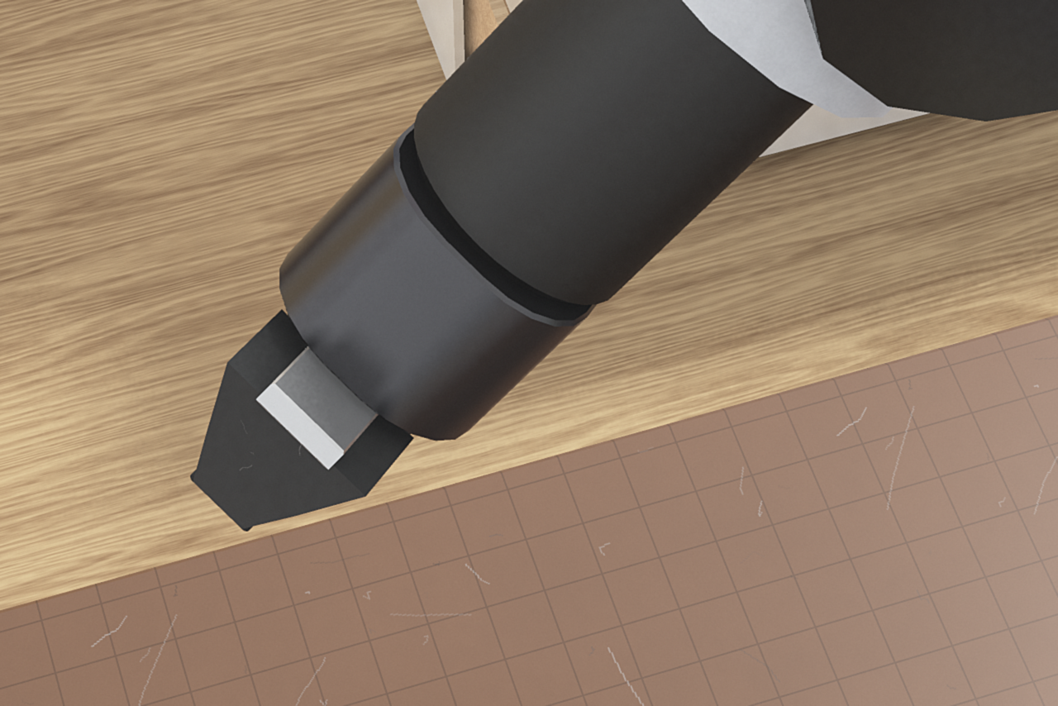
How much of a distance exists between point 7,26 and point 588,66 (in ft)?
4.185

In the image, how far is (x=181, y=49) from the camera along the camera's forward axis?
179.1 cm

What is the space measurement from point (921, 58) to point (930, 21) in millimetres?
11

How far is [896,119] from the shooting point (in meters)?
1.751

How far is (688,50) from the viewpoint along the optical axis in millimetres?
567

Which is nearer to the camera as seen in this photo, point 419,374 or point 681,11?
point 681,11

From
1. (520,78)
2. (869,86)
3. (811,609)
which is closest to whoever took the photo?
(869,86)

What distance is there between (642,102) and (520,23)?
0.034 metres

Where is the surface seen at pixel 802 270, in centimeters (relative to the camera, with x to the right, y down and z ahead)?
(15.8, -4.7, 170.6)

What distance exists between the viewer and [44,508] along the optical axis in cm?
162.2

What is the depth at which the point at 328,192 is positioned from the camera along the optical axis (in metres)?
1.735

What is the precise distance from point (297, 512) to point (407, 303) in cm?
5.4

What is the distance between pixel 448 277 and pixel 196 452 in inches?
41.72

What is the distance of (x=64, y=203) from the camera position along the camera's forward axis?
5.677 feet

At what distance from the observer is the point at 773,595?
82.1 centimetres

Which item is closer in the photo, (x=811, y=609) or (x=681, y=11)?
(x=681, y=11)

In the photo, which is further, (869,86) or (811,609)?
(811,609)

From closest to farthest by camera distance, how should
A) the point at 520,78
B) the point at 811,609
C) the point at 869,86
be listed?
the point at 869,86, the point at 520,78, the point at 811,609

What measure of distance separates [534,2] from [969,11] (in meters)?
0.097

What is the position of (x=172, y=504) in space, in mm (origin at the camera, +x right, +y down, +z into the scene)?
(-196, 83, 1623)

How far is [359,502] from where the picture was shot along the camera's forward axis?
1624mm

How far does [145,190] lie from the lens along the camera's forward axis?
1.735 meters

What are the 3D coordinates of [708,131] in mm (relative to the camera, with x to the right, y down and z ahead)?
(35, -43, 578)
